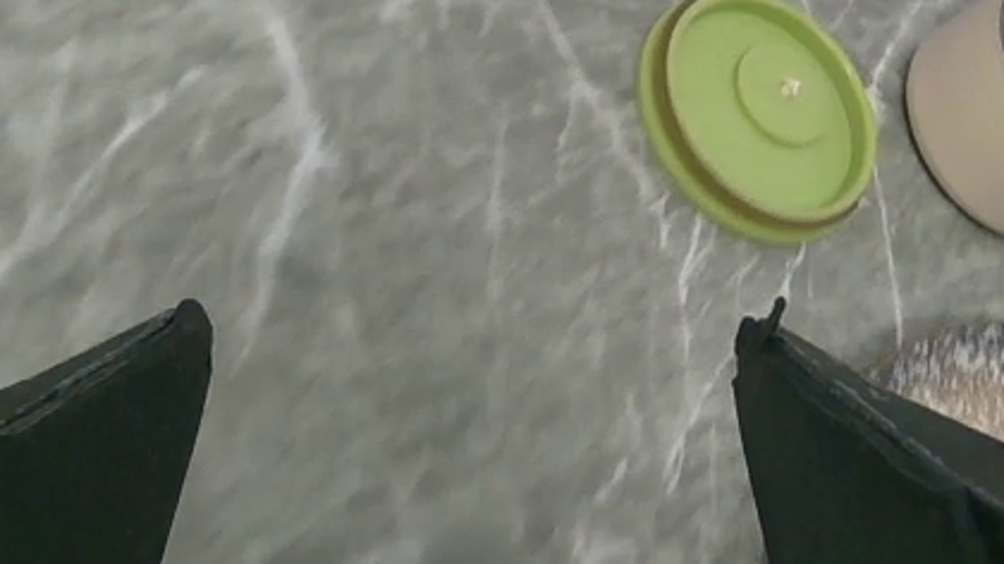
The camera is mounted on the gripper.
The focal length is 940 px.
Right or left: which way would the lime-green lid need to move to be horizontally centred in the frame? left
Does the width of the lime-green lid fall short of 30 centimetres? yes
